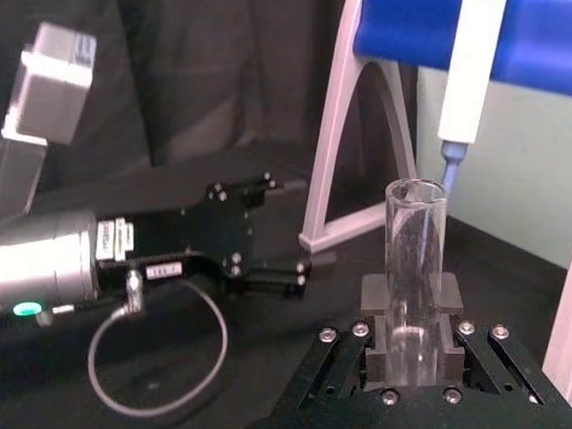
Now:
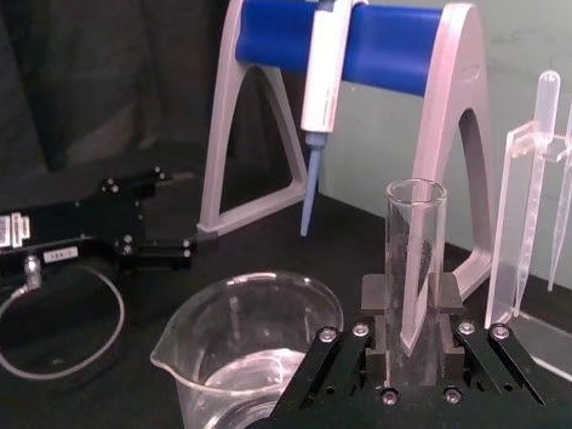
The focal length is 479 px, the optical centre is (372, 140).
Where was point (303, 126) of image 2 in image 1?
[439, 134]
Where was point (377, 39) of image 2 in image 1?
[541, 29]
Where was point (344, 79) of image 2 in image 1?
[493, 78]
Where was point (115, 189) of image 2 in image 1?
[223, 197]
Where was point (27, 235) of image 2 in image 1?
[130, 246]
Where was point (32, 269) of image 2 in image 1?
[133, 287]
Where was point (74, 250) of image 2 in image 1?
[178, 266]
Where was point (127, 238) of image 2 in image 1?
[236, 256]
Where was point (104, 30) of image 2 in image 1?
[211, 23]
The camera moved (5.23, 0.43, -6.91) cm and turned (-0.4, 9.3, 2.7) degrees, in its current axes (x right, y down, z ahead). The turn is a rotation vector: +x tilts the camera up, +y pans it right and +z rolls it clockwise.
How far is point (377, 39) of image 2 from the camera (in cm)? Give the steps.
Same point in image 1: (541, 29)
Lens distortion: small
Corrected for the turn = (541, 29) rotated by (0.4, -9.3, -2.7) degrees = (453, 24)
Disparity in x = 453 - 377 = 76 px
Pixels from centre = 453 - 372 = 81 px
Depth = (focal length * move right - pixels from centre * move ahead) / disparity = (479 * 5.23 - 81 * (-6.91)) / 76 = (2505.17 - (-559.71)) / 76 = 3064.88 / 76 = 40.3 cm
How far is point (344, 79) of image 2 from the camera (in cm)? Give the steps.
Same point in image 1: (493, 78)
Lens distortion: small
Corrected for the turn = (493, 78) rotated by (0.4, -9.3, -2.7) degrees = (410, 73)
Disparity in x = 410 - 344 = 66 px
Pixels from centre = 410 - 372 = 38 px
Depth = (focal length * move right - pixels from centre * move ahead) / disparity = (479 * 5.23 - 38 * (-6.91)) / 66 = (2505.17 - (-262.58)) / 66 = 2767.75 / 66 = 41.9 cm
